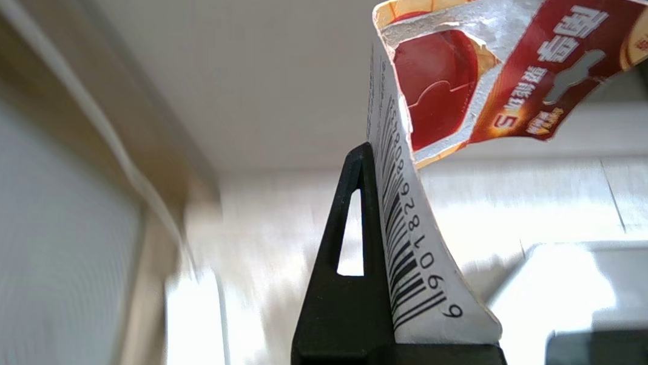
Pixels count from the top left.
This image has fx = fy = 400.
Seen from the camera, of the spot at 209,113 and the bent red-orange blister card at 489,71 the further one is the spot at 209,113.
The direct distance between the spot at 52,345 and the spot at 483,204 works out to seventy-one centimetres.
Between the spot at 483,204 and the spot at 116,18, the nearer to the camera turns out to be the spot at 116,18.
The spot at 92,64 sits forty-two centimetres from the camera.
